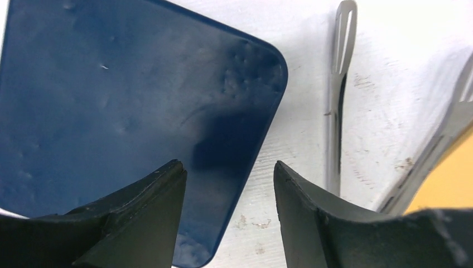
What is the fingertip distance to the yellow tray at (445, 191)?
24cm
